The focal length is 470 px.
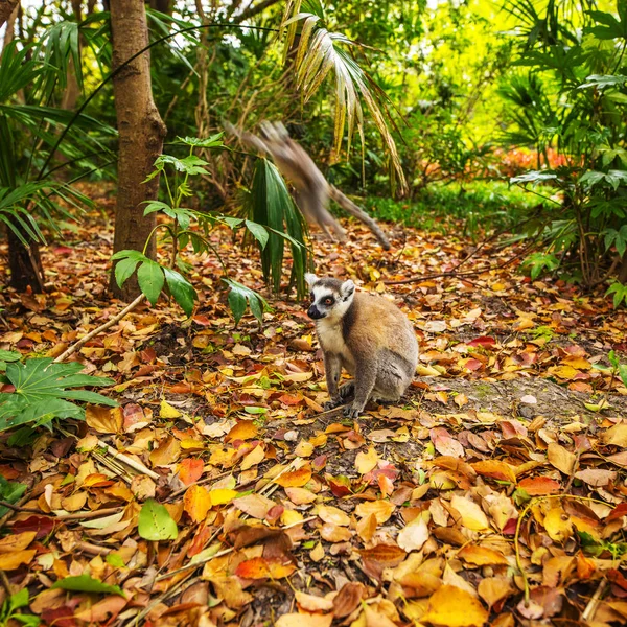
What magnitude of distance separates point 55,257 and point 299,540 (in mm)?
4986

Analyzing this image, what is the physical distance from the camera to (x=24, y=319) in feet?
12.3

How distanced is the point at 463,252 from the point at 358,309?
3626 millimetres

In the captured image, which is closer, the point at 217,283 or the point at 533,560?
the point at 533,560

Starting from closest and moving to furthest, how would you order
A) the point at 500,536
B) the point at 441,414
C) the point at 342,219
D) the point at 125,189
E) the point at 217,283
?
the point at 500,536 → the point at 441,414 → the point at 125,189 → the point at 217,283 → the point at 342,219

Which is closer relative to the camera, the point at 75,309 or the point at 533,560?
the point at 533,560

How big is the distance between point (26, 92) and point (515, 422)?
7.44 metres

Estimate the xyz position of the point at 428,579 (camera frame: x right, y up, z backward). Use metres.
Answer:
(0.41, -0.94, -1.66)

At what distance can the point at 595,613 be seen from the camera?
5.07 ft

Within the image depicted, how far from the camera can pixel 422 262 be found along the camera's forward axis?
5.75 m

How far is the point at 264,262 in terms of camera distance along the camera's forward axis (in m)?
3.71

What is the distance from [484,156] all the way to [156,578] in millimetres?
8644

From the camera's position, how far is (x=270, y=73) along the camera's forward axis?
23.2 feet

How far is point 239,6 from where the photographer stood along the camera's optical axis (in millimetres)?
7168

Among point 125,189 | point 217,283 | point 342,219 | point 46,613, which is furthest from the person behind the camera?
point 342,219

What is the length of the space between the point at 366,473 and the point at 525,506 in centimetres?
70

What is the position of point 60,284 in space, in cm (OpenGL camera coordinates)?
(-244, 28, -454)

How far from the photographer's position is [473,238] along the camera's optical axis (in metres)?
6.40

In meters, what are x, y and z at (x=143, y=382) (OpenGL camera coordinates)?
(-1.09, -0.45, -3.02)

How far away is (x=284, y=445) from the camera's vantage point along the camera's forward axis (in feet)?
8.18

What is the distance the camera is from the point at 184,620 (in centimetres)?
157

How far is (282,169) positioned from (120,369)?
2028 mm

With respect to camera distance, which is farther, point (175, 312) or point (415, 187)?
point (415, 187)
